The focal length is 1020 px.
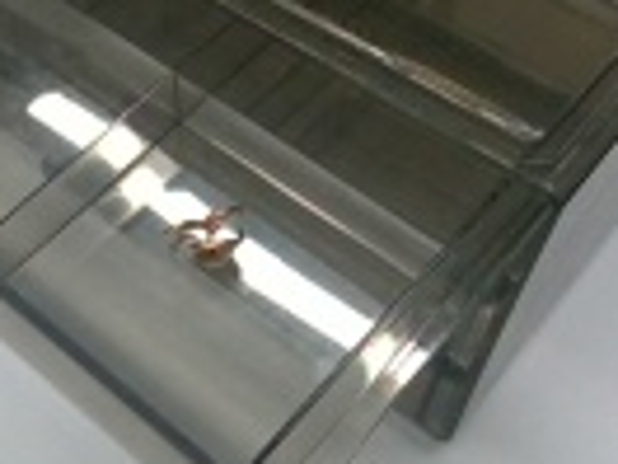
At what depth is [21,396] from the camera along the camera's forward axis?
0.270 meters

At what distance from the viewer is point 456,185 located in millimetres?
206

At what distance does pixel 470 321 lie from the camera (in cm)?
20.6

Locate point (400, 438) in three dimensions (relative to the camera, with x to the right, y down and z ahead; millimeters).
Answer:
(23, 54, 273)

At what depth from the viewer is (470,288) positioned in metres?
0.192

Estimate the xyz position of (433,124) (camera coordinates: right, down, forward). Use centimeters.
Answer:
(2.3, -2.1, 20.2)

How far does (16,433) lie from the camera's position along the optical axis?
26.4 cm

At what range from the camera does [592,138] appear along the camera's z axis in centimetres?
19.7

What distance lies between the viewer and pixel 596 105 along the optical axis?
202 millimetres

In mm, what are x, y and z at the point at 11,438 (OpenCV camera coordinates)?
(-79, 55, 263)

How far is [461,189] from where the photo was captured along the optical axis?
20.4cm

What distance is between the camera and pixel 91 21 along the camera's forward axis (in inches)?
9.64
